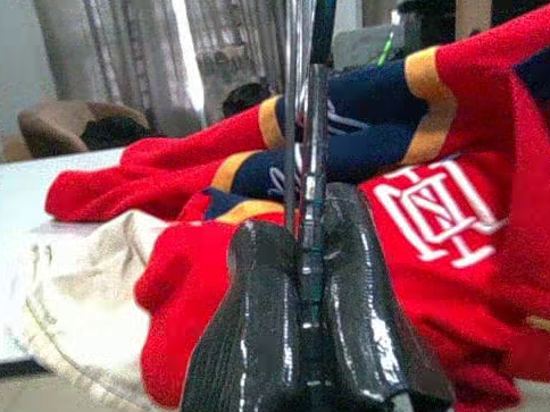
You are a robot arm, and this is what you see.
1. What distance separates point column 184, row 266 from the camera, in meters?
0.237 meters.
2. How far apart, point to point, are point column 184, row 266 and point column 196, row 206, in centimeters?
9.4 centimeters.
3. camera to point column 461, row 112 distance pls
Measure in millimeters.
266 millimeters.
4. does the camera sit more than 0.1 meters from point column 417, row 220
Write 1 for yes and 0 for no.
1
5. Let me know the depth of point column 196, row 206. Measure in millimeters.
326 millimeters.
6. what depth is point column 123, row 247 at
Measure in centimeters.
30.2 centimeters.
